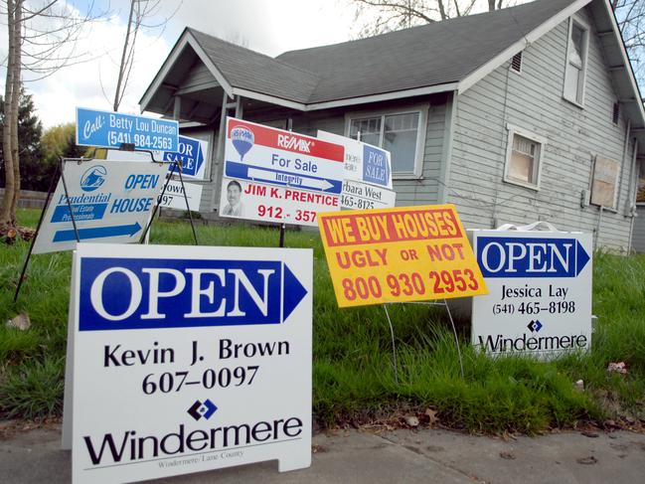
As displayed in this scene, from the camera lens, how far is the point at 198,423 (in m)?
2.69

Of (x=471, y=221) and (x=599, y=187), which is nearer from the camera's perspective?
(x=471, y=221)

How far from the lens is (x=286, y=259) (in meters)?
2.99

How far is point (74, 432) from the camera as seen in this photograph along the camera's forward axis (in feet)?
7.86

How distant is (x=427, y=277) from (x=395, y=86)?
8394 mm

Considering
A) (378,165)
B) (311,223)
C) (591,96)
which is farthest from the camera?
(591,96)

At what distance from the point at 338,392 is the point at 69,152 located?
112ft

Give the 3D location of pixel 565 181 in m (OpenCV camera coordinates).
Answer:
(6.09, -1.52, 14.41)

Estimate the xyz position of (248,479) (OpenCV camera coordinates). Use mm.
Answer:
(-350, 1132, 2746)

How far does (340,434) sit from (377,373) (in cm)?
59

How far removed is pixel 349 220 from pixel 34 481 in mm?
2302

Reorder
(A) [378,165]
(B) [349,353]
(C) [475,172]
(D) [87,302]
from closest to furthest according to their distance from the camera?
1. (D) [87,302]
2. (B) [349,353]
3. (A) [378,165]
4. (C) [475,172]

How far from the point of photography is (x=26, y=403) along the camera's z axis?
3.34m

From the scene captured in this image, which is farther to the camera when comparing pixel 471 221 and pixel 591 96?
pixel 591 96

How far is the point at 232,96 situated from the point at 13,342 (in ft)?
30.3

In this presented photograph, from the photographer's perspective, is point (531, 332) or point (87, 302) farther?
point (531, 332)

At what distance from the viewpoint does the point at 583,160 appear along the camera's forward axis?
1506 cm

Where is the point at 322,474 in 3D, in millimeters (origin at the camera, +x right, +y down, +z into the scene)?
(0, 1134, 2811)

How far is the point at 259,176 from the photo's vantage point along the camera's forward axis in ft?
17.8

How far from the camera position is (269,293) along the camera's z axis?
2.93 metres

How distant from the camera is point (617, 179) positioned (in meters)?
16.4

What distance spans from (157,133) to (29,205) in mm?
17864

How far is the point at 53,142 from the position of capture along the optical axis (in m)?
49.1
